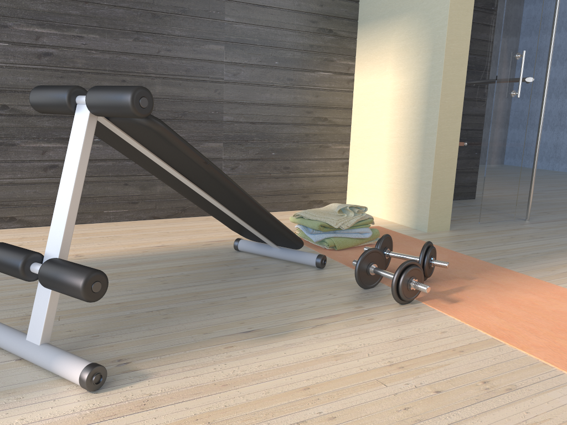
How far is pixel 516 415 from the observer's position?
1185mm

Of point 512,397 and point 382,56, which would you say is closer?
point 512,397

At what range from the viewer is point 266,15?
10.7 feet

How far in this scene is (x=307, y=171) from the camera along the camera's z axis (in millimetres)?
3629

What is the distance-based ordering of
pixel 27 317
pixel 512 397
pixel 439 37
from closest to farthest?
pixel 512 397 < pixel 27 317 < pixel 439 37

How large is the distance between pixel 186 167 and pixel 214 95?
5.58 ft

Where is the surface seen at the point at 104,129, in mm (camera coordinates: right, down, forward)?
(-547, -253, 1499)

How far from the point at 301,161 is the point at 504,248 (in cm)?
150

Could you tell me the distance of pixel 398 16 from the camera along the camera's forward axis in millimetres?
3217

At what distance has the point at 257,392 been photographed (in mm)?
1242

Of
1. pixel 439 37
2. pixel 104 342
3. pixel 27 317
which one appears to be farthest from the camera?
pixel 439 37

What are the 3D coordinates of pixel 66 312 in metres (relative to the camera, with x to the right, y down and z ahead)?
(-0.74, 0.34, 1.67)

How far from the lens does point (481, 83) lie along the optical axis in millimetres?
3850

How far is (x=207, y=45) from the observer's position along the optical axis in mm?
3103

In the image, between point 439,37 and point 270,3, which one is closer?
point 439,37

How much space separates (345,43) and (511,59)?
1.12m

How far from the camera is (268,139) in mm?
3427

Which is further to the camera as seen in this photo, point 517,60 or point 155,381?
point 517,60

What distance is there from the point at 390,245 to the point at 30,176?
79.6 inches

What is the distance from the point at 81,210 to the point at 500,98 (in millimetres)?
2751

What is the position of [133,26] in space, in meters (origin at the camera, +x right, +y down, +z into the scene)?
(-0.88, -1.09, 2.88)

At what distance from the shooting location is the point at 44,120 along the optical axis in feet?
9.03

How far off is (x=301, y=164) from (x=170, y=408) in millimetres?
2596
